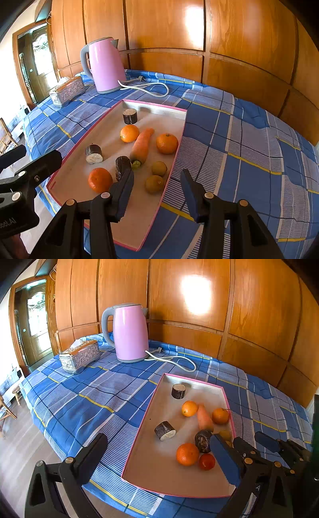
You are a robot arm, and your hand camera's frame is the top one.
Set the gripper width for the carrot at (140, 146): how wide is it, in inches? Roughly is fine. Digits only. 1
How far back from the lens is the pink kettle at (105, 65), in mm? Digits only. 389
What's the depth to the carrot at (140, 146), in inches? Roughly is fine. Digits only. 8
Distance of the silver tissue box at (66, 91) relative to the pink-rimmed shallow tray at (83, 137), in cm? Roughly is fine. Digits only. 40
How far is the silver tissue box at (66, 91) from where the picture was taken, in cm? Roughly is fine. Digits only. 43
